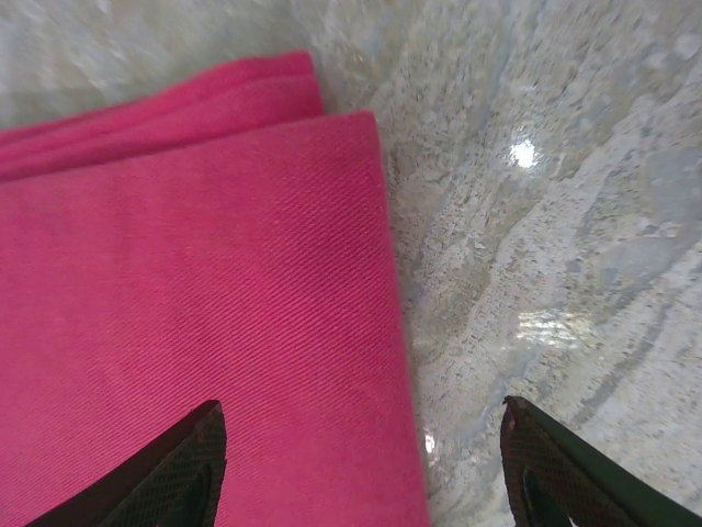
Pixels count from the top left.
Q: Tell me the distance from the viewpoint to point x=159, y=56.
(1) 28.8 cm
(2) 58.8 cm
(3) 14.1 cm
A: 3
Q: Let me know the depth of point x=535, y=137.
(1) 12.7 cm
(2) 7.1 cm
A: 1
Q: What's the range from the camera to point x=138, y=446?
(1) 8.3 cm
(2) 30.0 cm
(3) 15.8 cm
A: 3
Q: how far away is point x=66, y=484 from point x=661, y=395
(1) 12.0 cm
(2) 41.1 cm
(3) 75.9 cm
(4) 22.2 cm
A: 4
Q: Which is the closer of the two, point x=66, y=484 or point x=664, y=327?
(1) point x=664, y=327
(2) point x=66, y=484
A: 1
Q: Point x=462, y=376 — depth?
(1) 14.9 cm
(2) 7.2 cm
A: 1
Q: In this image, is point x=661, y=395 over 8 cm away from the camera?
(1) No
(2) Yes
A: 2
